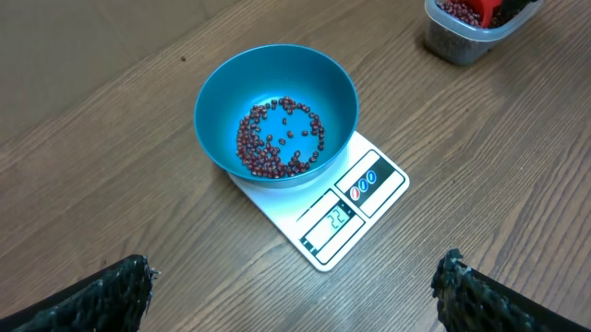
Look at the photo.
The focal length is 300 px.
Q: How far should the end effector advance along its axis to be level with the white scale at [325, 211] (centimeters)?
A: 21.0 centimeters.
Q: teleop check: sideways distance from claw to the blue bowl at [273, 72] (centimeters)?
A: 2.8 centimeters to the left.
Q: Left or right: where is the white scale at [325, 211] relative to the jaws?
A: Right.
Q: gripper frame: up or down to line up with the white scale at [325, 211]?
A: Down.
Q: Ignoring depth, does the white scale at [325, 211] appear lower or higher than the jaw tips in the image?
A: Higher.
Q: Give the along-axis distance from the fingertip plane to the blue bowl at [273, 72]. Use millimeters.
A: 301 millimeters.
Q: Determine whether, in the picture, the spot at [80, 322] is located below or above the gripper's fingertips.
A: Below.
